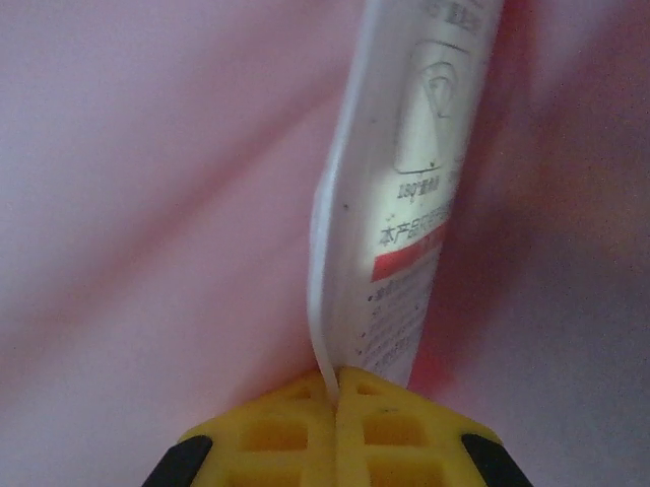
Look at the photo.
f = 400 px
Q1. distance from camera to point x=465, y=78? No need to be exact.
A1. 9 centimeters

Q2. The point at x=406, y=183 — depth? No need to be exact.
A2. 9 centimeters

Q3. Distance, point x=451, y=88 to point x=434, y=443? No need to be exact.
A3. 7 centimeters

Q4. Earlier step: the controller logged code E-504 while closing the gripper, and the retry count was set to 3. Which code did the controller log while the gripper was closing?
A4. E-504

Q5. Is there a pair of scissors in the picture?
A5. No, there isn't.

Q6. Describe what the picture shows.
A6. Yellow gripper fingers meet at the edge of a flat white item printed with Chinese text and a red band, against a pinkish backdrop.

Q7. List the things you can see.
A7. Yellow gripper fingers, a white printed package, pinkish fabric-like background

